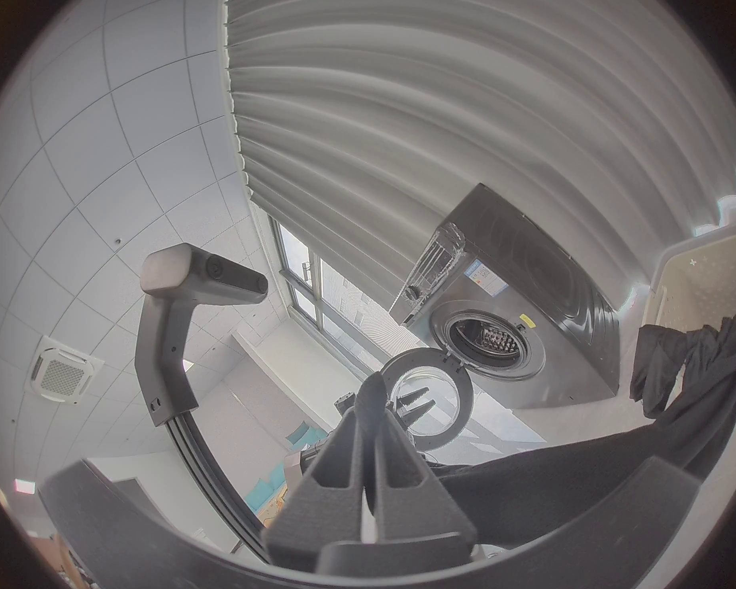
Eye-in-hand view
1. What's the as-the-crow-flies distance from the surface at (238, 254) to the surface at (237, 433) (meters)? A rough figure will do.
3.65 m
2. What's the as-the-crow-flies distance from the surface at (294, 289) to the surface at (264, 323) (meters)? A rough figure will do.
1.03 m
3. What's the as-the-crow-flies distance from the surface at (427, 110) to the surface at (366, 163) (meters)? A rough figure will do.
0.41 m
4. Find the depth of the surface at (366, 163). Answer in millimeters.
978 mm
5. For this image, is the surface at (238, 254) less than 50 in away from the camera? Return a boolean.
false
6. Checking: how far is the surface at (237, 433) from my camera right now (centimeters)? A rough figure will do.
331 cm
